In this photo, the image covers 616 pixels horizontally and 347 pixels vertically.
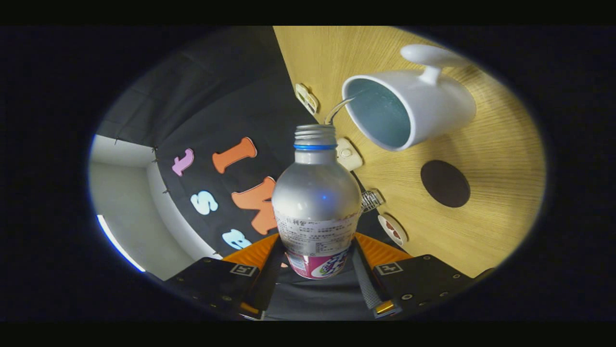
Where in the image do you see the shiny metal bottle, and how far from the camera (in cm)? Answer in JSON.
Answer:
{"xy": [315, 202], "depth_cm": 9.1}

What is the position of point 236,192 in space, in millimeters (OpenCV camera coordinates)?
(-371, 72, 718)

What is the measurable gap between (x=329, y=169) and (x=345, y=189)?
0.017 m

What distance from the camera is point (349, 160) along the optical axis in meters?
0.429

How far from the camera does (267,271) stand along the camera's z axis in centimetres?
8.3

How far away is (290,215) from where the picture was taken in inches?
3.76

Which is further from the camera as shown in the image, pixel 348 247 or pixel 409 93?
pixel 348 247

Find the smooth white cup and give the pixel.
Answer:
[433, 108]

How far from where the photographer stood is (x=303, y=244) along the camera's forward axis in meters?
0.104

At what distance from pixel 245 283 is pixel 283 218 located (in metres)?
0.055

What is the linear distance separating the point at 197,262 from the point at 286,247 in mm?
75

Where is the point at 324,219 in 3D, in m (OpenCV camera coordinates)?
(0.008, 0.027, 0.092)

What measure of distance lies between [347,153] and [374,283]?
0.398 meters

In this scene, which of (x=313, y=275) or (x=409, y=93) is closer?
(x=409, y=93)

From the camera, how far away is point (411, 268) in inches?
2.44

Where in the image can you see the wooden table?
[501,158]

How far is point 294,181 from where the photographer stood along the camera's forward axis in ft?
0.320

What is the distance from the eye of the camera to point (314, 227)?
95 millimetres

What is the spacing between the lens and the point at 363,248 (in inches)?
4.20
